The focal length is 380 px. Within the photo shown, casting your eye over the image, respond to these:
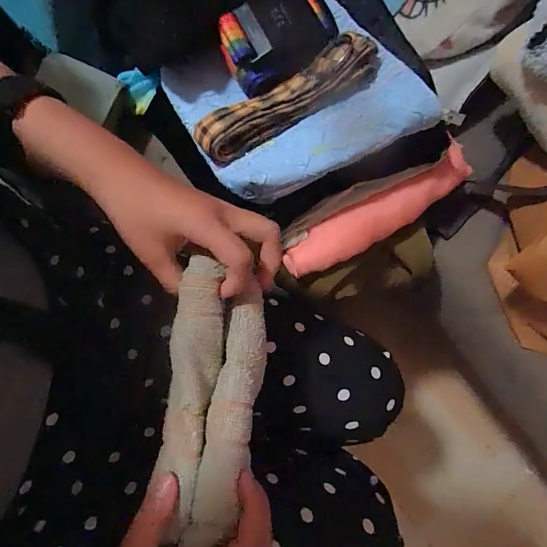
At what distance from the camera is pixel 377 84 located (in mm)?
346

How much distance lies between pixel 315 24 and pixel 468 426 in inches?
30.20

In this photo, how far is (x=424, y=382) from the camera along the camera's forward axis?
76.2cm

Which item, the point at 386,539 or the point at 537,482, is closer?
the point at 386,539

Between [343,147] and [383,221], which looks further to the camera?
[383,221]

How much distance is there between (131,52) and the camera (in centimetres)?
40.0

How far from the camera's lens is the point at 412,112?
12.84 inches

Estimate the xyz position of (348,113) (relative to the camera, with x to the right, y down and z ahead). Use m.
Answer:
(0.066, -0.141, 0.332)

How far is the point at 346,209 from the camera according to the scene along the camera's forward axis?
36.5 cm

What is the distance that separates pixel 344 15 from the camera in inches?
14.51

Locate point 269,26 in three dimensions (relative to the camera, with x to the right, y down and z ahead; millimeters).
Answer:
(-3, -229, 349)

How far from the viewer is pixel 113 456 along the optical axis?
0.328 m

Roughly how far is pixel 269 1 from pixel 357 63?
0.342 ft

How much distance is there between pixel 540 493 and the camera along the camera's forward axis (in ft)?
2.570

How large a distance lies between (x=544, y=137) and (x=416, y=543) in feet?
2.421

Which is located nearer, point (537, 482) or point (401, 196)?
point (401, 196)

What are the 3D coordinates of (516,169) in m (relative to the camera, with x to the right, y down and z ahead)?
(0.280, -0.120, 0.434)

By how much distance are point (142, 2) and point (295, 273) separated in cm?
30.4

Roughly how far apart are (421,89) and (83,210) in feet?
1.031

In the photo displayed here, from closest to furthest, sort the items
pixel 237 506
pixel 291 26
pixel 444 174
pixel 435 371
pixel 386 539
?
pixel 237 506 → pixel 386 539 → pixel 291 26 → pixel 444 174 → pixel 435 371

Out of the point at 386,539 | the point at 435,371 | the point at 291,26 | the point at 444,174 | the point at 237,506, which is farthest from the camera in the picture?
the point at 435,371

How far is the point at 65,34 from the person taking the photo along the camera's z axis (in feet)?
1.330

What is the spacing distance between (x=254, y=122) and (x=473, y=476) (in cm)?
81.0
